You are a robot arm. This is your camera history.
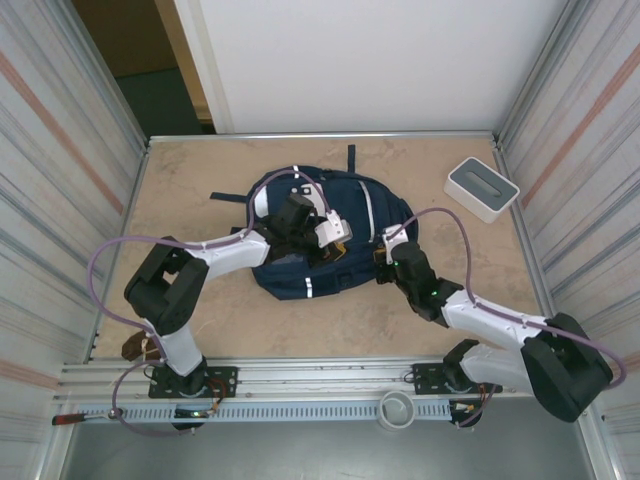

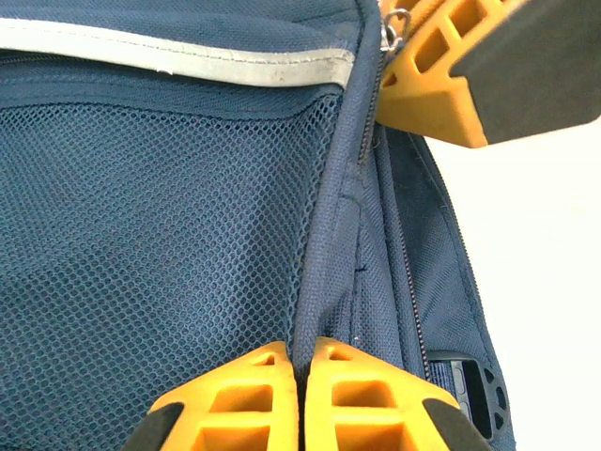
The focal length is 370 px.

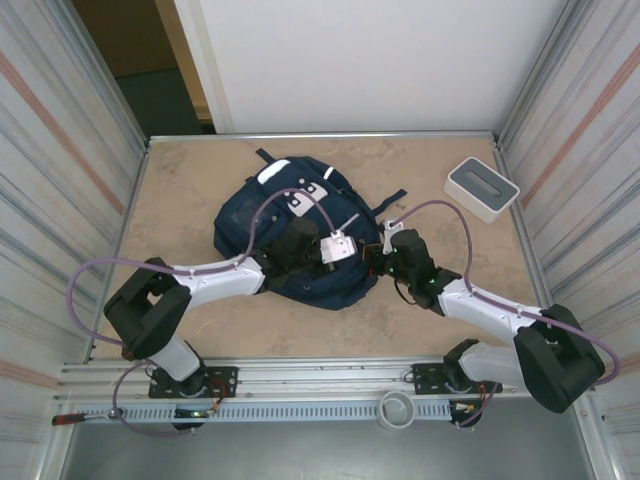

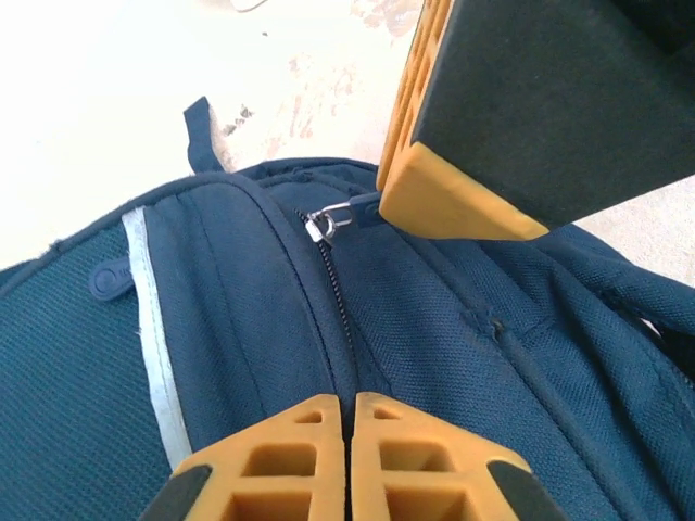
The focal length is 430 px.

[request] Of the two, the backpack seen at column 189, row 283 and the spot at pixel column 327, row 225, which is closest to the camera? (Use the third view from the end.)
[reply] spot at pixel column 327, row 225
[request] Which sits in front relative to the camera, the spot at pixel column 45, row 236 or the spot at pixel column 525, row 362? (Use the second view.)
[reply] spot at pixel column 45, row 236
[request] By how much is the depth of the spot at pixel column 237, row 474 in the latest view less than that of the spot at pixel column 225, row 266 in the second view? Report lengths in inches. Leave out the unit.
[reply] 1.9
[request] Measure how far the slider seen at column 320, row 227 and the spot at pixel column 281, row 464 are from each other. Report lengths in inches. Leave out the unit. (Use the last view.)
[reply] 3.0
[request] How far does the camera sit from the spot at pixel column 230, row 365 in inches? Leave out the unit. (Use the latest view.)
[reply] 5.0
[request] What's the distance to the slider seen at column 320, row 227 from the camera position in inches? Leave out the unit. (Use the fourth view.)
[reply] 5.2
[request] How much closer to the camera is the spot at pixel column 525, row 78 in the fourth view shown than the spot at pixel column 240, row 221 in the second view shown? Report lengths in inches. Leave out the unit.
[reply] 2.0
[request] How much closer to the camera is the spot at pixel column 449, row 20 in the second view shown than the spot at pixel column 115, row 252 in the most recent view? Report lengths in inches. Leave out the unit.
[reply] 2.7
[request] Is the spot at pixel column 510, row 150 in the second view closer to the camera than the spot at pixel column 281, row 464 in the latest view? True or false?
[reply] False
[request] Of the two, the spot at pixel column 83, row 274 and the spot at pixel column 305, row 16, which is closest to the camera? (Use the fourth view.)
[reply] spot at pixel column 83, row 274
